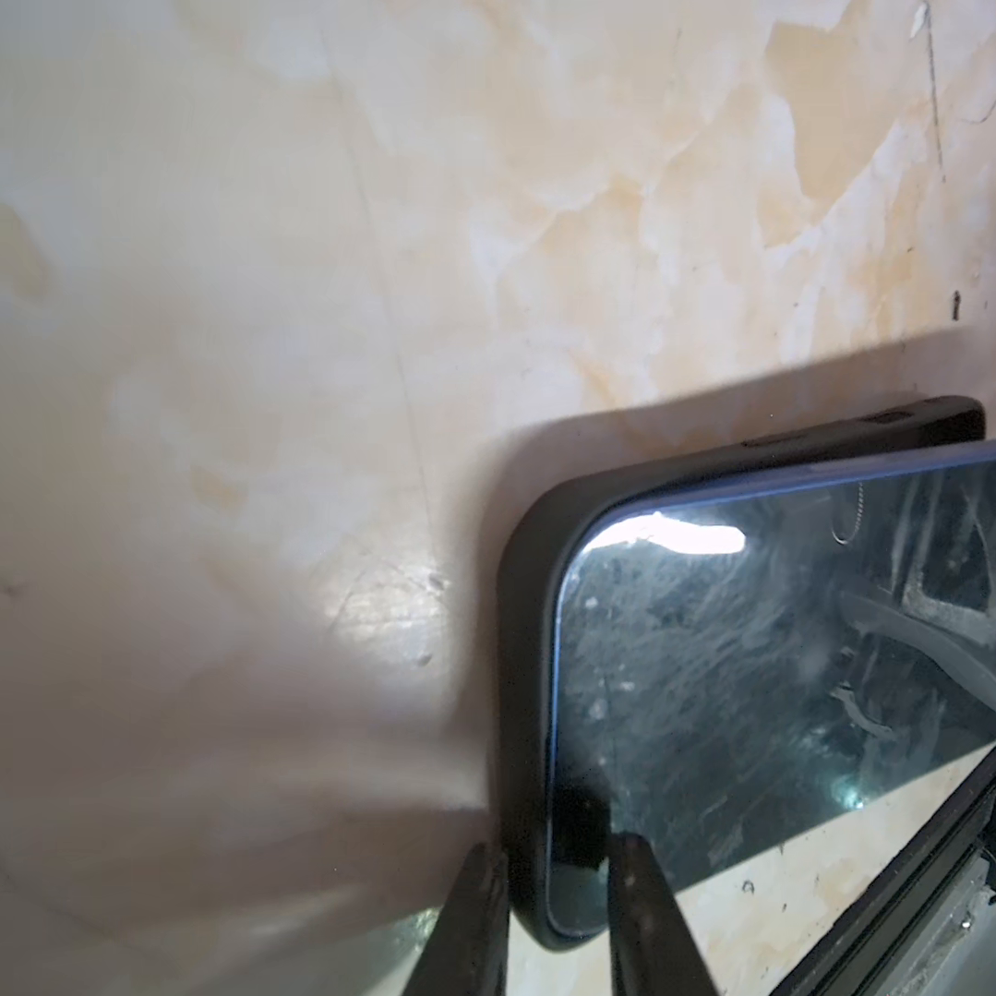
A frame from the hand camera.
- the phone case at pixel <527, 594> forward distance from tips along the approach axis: 0.008 metres
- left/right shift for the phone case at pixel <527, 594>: left: 0.003 metres
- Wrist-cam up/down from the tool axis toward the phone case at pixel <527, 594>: up
